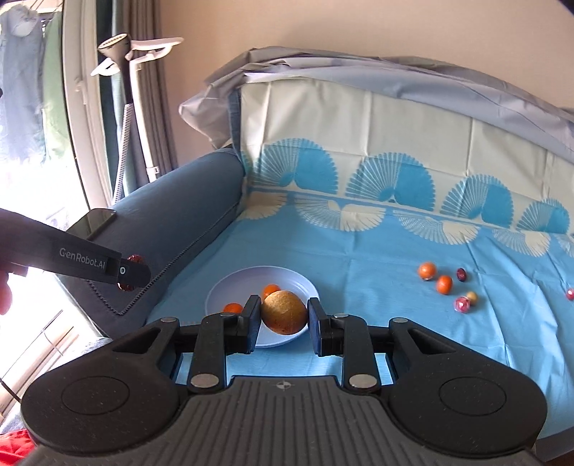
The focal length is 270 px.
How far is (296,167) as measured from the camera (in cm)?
79.3

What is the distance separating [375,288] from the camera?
505 mm

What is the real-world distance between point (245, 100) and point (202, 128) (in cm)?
18.3

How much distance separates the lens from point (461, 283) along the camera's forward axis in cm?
48.6

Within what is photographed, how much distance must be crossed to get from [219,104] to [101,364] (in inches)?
35.52

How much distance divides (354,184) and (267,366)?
581mm

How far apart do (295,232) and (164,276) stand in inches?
13.70

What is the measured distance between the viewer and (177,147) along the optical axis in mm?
1141

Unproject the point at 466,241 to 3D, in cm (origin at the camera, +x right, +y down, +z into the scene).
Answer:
(49.3, 0.4, 60.9)

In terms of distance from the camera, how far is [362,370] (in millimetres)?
62

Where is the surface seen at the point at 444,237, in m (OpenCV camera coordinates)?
(0.428, -0.006, 0.634)

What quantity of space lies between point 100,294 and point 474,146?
0.962 meters

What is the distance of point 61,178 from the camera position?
3.644ft

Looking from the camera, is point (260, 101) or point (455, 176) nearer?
point (455, 176)

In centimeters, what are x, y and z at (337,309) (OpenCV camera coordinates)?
(9.4, 12.5, 46.6)

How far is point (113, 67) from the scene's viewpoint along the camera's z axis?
66.3 centimetres

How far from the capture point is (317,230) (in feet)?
2.288

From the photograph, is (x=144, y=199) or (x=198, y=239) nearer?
(x=144, y=199)

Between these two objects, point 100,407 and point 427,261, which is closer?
point 100,407

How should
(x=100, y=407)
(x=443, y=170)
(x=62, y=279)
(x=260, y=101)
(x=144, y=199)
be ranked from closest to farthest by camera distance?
(x=100, y=407), (x=62, y=279), (x=144, y=199), (x=443, y=170), (x=260, y=101)

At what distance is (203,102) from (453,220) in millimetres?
872

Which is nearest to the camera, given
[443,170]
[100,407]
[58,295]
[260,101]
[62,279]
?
[100,407]

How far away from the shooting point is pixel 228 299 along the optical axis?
480mm
